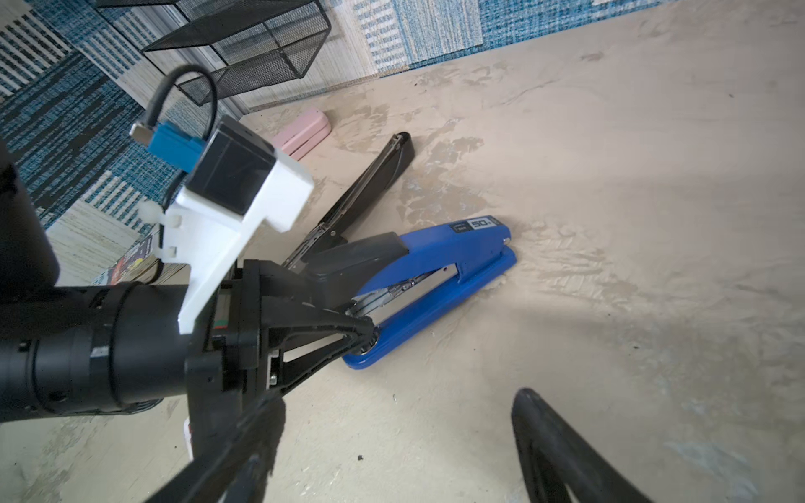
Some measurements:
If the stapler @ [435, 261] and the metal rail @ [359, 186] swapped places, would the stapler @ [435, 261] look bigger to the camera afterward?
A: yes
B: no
B
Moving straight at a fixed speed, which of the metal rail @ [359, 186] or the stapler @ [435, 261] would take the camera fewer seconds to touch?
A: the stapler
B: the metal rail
A
